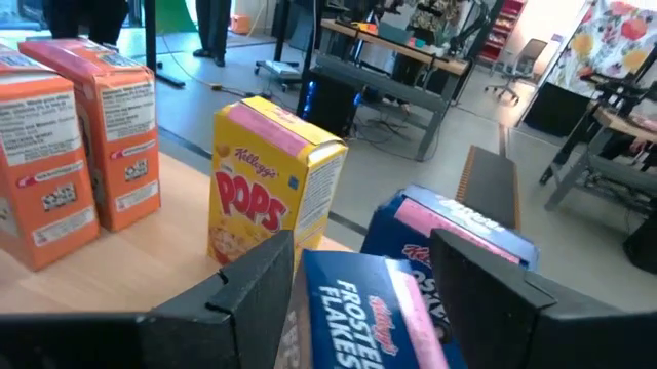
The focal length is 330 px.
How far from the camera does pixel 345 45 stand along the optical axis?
3.032m

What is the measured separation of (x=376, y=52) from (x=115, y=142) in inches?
121.69

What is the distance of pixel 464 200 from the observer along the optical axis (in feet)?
8.424

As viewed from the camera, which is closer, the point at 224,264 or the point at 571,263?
the point at 224,264

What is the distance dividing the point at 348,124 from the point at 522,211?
1605 mm

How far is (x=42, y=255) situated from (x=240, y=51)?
4.436 m

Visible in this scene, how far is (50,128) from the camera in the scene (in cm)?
17.9

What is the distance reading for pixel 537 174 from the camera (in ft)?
11.323

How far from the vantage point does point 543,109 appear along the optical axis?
4265mm

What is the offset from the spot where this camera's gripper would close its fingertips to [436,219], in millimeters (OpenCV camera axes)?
(35, -3, 40)

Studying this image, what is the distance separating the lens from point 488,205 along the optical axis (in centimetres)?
259.9

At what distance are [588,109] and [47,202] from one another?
11.757 feet

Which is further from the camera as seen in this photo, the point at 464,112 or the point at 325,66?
the point at 464,112

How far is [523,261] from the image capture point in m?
0.139

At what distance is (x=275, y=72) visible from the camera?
3432 mm

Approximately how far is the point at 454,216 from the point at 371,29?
295.6cm

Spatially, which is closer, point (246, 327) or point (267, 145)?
point (246, 327)

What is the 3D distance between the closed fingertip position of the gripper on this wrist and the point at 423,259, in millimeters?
54

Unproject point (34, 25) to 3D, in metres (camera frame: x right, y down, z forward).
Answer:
(-2.503, -1.331, 2.747)

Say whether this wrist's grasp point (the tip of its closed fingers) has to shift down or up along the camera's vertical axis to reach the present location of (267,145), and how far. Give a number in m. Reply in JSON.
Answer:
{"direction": "up", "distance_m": 0.041}

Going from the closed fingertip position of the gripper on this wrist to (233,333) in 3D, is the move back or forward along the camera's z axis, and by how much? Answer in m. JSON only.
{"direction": "back", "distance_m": 0.049}

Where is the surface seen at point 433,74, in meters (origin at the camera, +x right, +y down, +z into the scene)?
(0.885, -0.990, 2.970)

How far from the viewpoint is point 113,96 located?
0.662ft

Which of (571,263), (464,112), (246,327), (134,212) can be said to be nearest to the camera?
(246,327)

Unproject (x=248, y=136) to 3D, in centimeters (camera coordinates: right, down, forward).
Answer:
(-4.9, -2.7, 19.0)

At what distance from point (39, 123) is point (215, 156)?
0.089 meters

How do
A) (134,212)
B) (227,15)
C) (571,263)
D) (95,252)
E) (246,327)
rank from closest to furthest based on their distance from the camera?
(246,327) < (95,252) < (134,212) < (571,263) < (227,15)
